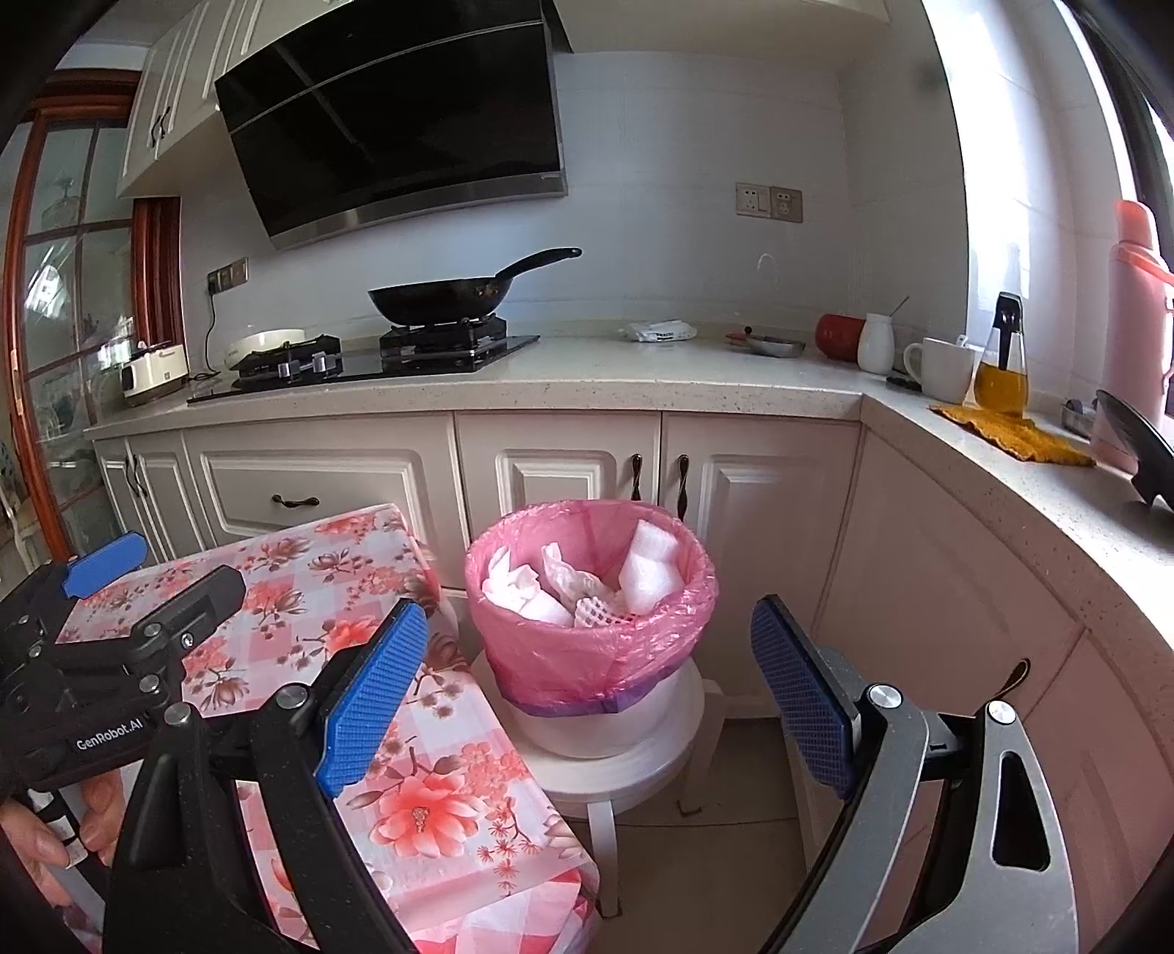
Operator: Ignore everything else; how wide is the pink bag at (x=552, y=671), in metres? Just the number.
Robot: 0.215
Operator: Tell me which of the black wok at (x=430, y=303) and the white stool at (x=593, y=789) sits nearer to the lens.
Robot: white stool
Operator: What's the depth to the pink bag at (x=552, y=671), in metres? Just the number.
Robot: 0.343
